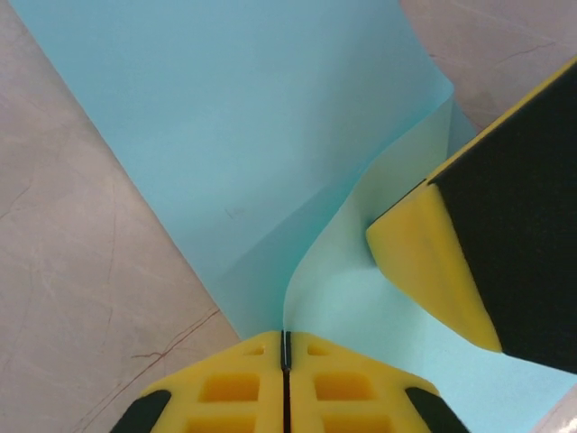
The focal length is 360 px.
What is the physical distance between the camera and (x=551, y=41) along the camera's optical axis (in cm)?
11.7

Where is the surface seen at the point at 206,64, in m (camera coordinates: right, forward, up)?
(-0.021, 0.098, 0.043)

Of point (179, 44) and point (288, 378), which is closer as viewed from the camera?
point (288, 378)

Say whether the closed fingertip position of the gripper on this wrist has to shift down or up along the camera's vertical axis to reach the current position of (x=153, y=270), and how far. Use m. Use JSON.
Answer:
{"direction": "up", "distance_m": 0.021}

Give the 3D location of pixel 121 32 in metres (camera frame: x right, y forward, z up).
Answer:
(-0.044, 0.095, 0.050)

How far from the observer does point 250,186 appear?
3.86 inches

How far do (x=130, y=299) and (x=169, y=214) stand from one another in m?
0.024

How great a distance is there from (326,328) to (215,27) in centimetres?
9.0

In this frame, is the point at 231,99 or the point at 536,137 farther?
the point at 231,99

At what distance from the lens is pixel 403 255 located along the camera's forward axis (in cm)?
8.0

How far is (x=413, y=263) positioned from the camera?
77 mm

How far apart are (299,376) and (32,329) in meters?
0.069

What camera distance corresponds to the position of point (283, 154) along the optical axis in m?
0.100

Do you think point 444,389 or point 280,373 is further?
point 444,389

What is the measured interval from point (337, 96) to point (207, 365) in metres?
0.080

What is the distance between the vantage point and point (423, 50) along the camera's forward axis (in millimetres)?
109

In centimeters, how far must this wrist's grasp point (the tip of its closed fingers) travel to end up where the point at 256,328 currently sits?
1.0

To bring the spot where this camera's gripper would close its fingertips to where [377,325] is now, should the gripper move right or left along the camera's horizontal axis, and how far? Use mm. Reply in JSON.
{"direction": "right", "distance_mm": 26}

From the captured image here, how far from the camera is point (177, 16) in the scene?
0.319 ft

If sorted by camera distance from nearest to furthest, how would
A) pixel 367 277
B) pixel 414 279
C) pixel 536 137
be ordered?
pixel 536 137
pixel 414 279
pixel 367 277

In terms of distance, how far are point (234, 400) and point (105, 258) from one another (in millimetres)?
49

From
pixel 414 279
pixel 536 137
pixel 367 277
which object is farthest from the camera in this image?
pixel 367 277

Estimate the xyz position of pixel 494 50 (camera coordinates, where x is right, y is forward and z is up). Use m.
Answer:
(0.068, 0.113, 0.054)

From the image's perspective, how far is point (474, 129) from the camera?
0.110 m

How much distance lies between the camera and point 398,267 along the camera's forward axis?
0.085 meters

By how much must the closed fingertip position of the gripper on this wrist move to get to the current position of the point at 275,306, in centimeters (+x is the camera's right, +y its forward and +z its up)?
(-0.3, 0.4, 1.1)
